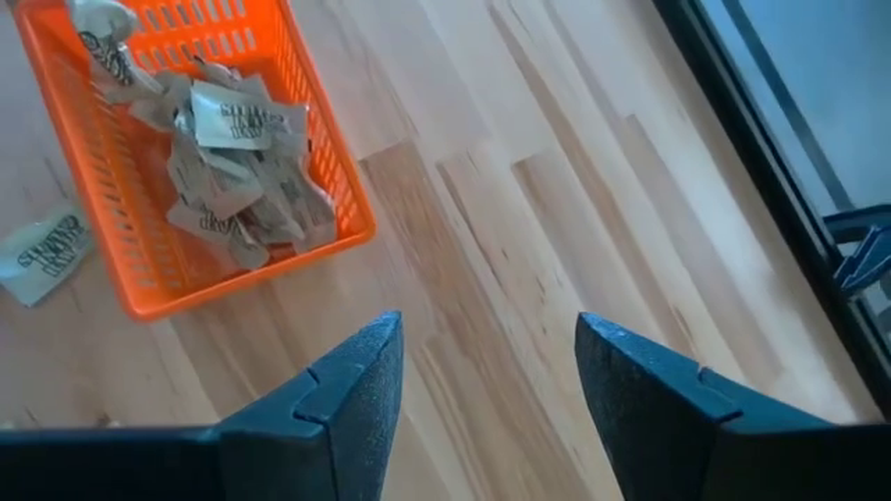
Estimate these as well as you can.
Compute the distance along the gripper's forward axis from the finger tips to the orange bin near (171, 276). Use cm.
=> 12.1
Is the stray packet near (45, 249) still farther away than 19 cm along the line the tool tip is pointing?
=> no
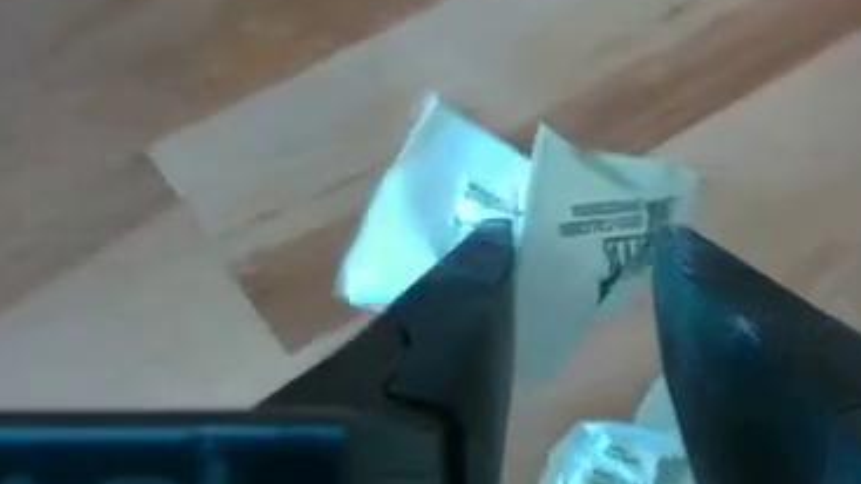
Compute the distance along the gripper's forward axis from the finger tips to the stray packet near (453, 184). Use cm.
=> 1.9
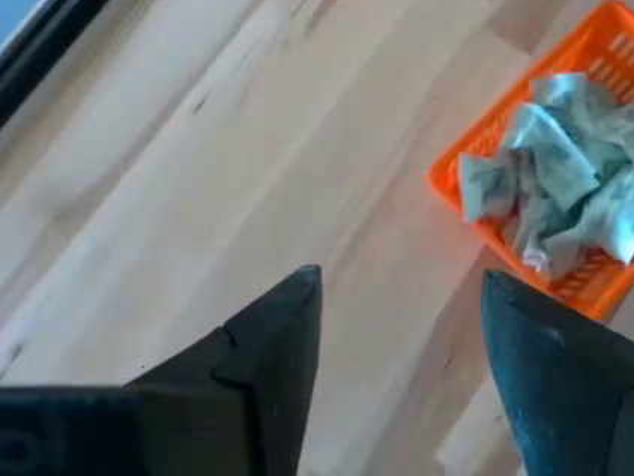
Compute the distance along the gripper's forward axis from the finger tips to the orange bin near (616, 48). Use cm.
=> 20.7
